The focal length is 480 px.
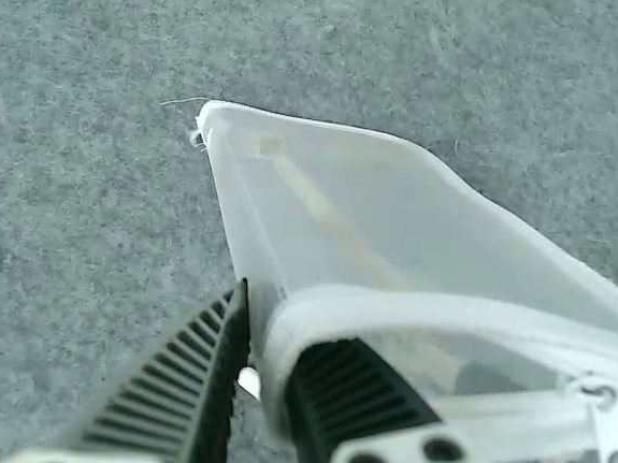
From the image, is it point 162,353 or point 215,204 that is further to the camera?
point 215,204

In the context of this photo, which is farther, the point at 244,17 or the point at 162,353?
the point at 244,17

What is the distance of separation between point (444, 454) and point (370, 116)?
9.82 inches

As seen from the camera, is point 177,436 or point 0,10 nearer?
point 177,436

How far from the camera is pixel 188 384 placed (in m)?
0.09

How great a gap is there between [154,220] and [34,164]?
69 mm

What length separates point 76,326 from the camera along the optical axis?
0.25 meters

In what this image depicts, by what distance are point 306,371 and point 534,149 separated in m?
0.27

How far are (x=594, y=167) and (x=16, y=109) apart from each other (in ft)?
1.11

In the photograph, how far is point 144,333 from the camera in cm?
24.9

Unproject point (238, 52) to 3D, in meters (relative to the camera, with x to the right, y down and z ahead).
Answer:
(-0.043, -0.109, 0.297)

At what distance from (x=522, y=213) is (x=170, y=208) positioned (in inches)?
8.34

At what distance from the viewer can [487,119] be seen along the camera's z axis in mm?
310

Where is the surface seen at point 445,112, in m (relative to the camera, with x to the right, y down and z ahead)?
(0.085, -0.075, 0.307)

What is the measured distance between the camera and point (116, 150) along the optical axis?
262mm

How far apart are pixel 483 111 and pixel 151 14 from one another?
212 millimetres

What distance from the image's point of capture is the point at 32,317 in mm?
245

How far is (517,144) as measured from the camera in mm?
309

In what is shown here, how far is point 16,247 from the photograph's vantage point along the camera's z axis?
24.8 centimetres

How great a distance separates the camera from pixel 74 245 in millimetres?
251

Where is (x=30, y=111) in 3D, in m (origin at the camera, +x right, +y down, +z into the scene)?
(-0.150, -0.065, 0.263)
